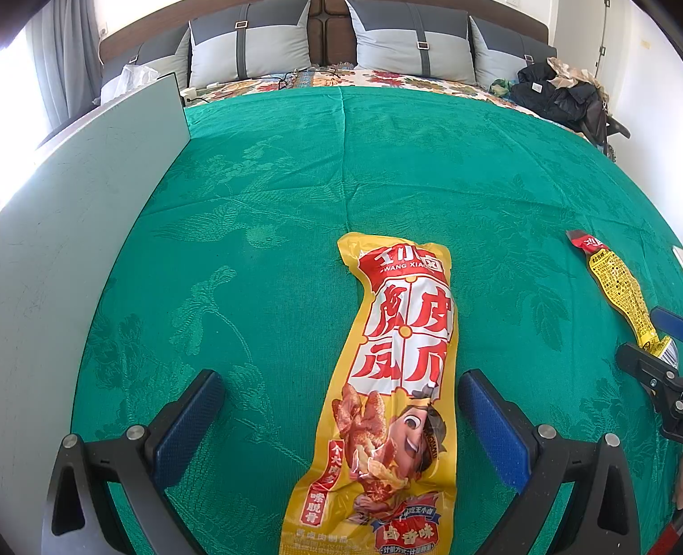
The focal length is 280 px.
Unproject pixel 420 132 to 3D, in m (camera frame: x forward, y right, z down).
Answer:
(0.278, 0.091, -0.168)

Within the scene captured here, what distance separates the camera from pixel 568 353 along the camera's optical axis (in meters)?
0.112

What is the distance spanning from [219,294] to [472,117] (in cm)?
42.9

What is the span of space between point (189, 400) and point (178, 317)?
0.064 m

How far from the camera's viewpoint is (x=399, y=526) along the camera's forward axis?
0.063 metres

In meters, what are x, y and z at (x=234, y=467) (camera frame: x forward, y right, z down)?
(0.086, -0.043, 0.076)

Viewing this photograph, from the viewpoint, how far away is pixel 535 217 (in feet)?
0.612

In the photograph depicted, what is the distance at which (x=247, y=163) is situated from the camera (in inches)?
9.06

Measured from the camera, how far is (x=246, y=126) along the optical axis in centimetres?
29.8

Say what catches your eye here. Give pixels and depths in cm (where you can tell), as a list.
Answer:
- pale grey board [67,235]
- green bedspread [290,173]: 21.5 cm

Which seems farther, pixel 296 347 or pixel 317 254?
pixel 317 254

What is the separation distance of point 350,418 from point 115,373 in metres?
0.129

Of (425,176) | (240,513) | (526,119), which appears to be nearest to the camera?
(240,513)

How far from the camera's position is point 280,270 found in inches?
5.86

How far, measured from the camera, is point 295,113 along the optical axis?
0.321 metres

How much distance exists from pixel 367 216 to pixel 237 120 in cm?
28.0

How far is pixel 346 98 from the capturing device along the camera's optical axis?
36.9 cm

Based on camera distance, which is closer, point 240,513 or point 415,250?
point 240,513
